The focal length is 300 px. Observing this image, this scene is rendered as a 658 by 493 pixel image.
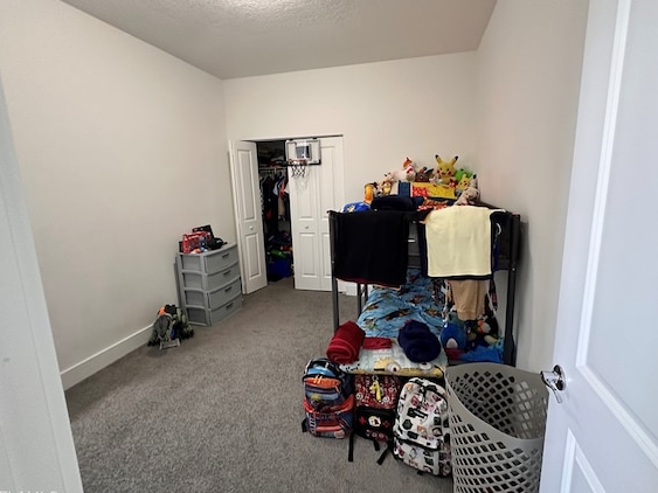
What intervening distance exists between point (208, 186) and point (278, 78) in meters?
1.51

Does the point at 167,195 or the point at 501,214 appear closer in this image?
the point at 501,214

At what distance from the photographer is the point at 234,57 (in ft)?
9.91

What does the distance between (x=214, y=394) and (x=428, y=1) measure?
3152 millimetres

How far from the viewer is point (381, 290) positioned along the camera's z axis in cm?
255

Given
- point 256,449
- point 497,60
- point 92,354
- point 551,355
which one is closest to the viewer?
point 551,355

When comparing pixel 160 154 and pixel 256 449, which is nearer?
pixel 256 449

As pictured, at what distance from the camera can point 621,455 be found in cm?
55

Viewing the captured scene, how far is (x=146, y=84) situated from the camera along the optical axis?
2.74m

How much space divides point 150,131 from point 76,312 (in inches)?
64.0

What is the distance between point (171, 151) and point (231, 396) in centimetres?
234

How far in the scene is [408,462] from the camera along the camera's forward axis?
1477mm

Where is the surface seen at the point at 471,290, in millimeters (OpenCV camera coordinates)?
(772, 232, 1587)

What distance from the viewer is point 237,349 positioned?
2641 mm

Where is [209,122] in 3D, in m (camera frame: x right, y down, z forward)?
(-1.37, -1.45, 3.49)

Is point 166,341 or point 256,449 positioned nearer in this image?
point 256,449

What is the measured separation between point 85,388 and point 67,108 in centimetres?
199

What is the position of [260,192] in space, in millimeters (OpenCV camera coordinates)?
(-935, -761, 4157)

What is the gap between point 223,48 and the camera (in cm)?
282

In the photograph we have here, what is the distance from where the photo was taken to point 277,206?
14.5ft

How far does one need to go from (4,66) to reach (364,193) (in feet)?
9.58

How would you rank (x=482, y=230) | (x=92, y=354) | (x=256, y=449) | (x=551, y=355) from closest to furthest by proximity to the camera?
1. (x=551, y=355)
2. (x=482, y=230)
3. (x=256, y=449)
4. (x=92, y=354)

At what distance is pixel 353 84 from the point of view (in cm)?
328
